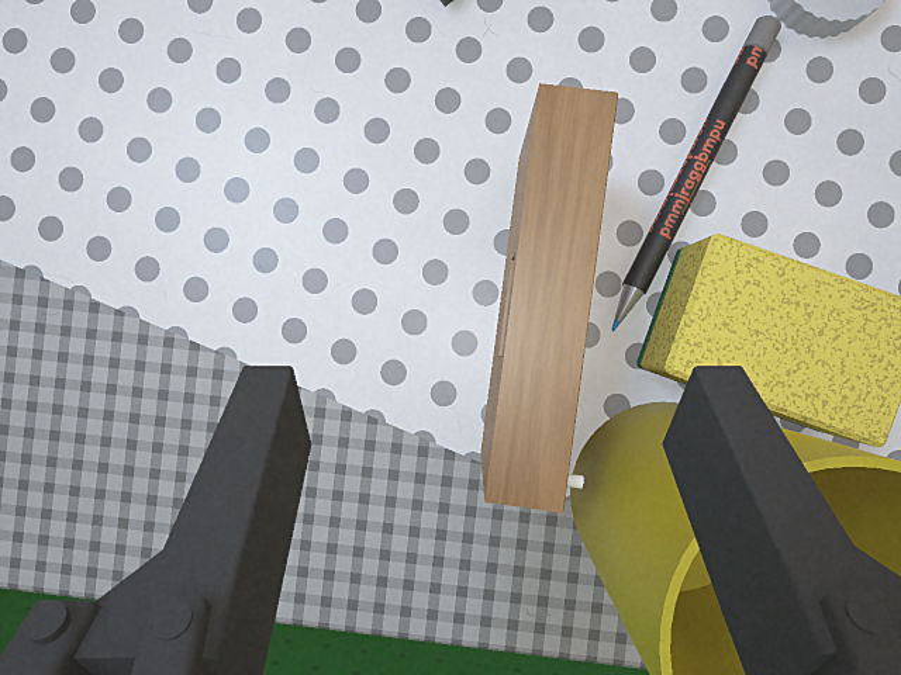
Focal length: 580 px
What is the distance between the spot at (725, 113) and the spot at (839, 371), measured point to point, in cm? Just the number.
11.5
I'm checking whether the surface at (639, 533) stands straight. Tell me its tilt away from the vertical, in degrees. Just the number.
0
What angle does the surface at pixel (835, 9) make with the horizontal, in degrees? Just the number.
0
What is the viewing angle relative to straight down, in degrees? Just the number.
2
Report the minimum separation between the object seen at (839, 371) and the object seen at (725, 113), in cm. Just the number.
0.5
